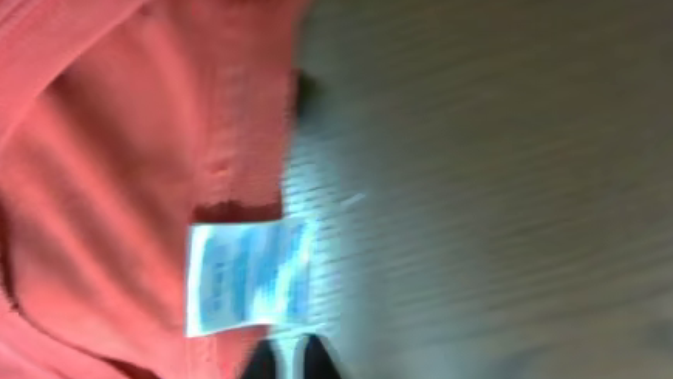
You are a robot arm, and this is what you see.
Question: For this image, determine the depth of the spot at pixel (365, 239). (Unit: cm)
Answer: It's roughly 20.0 centimetres from the lens.

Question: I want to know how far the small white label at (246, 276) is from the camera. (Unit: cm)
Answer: The depth is 14.4 centimetres.

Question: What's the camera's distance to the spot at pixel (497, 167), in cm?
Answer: It's about 19.2 centimetres away.

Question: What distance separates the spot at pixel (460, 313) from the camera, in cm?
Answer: It's roughly 22.5 centimetres from the lens.

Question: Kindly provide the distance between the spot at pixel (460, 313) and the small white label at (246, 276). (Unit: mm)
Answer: Approximately 117 millimetres.

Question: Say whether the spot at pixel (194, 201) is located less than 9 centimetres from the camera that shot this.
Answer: No.

